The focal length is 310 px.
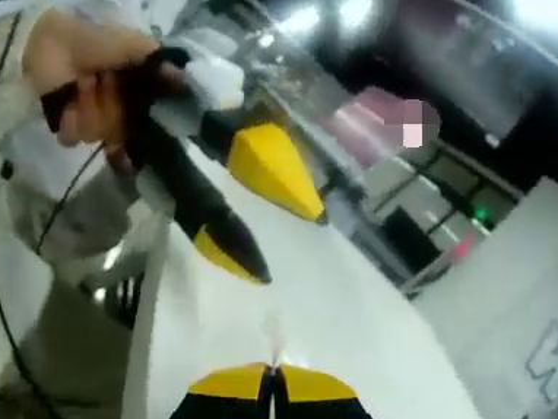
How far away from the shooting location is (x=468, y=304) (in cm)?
235.6

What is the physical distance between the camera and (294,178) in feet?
0.442

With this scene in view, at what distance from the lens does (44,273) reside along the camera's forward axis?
223 millimetres

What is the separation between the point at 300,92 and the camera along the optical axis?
168.18 inches

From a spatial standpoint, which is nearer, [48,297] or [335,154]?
[48,297]

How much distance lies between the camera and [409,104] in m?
0.744

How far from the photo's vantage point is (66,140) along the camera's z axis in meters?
0.168

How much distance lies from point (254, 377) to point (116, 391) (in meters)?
0.201

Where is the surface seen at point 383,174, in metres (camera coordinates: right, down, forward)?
(1.656, -0.561, 4.697)

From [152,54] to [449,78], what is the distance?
28.73 inches

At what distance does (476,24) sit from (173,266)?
93.2cm

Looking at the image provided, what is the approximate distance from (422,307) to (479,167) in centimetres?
216.9

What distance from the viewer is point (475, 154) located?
3578mm

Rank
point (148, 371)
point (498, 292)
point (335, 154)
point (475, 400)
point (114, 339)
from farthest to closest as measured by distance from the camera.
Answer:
1. point (498, 292)
2. point (475, 400)
3. point (335, 154)
4. point (114, 339)
5. point (148, 371)

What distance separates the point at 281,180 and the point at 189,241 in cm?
11.2

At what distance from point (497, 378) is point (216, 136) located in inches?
114.19

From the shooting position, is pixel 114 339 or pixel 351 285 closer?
pixel 114 339

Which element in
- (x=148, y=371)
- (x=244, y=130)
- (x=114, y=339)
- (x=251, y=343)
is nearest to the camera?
(x=148, y=371)

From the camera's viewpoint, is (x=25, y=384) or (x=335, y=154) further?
(x=335, y=154)

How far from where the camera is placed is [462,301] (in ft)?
7.898

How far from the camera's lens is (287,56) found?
13.948ft

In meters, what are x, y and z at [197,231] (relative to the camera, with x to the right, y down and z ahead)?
(-0.049, 0.013, 0.184)

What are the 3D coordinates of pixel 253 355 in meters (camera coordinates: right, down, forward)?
(-0.015, 0.092, 0.179)
